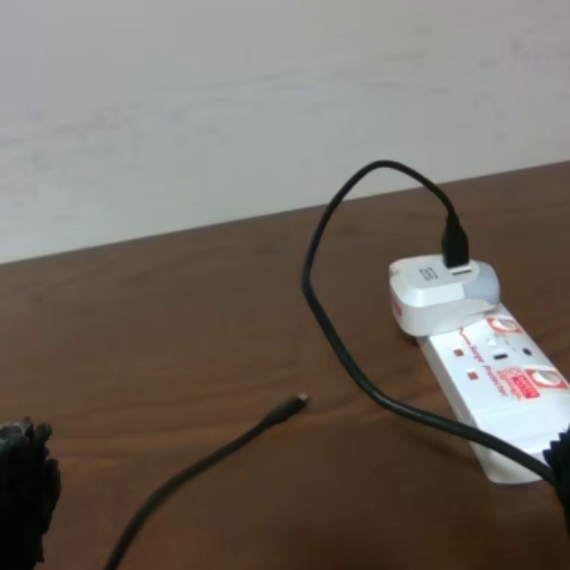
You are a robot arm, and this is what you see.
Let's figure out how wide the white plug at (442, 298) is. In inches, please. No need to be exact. 3 inches.
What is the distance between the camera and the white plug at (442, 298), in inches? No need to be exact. 13 inches.
